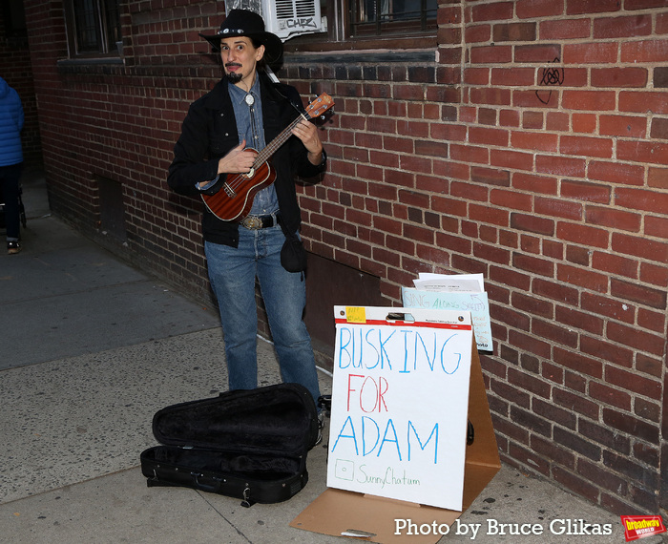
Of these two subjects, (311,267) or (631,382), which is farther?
(311,267)

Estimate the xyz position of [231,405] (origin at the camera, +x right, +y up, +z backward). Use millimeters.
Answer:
(-501, -651, -3912)

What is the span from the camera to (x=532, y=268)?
11.4ft

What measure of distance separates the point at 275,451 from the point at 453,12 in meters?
2.17

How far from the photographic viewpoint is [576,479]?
3.48 m

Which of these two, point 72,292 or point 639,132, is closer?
point 639,132

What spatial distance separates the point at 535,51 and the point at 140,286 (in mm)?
4794

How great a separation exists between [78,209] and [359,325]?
658 cm

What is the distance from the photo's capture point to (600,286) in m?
3.19

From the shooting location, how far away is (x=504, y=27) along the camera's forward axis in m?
3.38

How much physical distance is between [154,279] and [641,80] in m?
5.38

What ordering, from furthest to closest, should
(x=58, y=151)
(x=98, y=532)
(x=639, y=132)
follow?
1. (x=58, y=151)
2. (x=98, y=532)
3. (x=639, y=132)

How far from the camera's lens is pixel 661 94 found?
110 inches

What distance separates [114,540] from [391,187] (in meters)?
2.16

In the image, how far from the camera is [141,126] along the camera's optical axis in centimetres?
705

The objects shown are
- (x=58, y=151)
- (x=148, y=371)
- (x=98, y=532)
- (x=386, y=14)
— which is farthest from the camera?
(x=58, y=151)

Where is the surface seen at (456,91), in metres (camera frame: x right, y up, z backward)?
(0.56, 0.82, -3.64)

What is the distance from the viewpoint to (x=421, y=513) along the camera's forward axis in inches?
132

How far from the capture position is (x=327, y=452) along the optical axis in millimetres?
3904

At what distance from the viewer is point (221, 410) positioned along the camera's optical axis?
12.9 ft

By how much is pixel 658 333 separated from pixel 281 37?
110 inches

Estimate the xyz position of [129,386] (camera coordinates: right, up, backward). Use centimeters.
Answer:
(-127, -71, -496)

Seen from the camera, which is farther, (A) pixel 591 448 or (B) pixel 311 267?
(B) pixel 311 267
